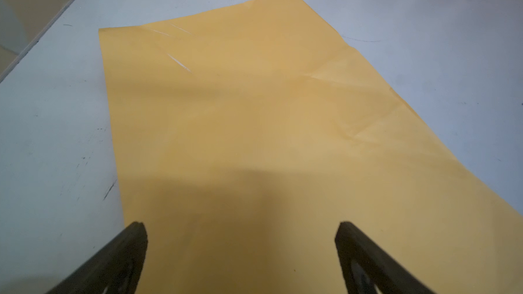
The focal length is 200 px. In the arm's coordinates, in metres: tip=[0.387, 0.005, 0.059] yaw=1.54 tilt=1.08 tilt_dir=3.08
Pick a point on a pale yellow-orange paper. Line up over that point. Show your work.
Pale yellow-orange paper: at (266, 129)
Where the gripper would land: (237, 245)
Error right in the image ≈ 0.026 m
Error up in the image ≈ 0.087 m
Image right, in the arm's axes = (cos(yaw), sin(yaw)) = (cos(1.54), sin(1.54)) = (0.031, 1.000)
Image up, in the arm's axes = (-sin(yaw), cos(yaw)) = (-1.000, 0.031)
Move = error right × image right + error up × image up = 0.026 × (0.031, 1.000) + 0.087 × (-1.000, 0.031) = (-0.086, 0.029) m
Goal = tip + move = (0.387, 0.005) + (-0.086, 0.029) = (0.301, 0.034) m
Length of the move = √((-0.086)² + 0.029²) = 0.091 m
Already lined up (within 0.02 m)? 0.091 ≥ 0.02, so no
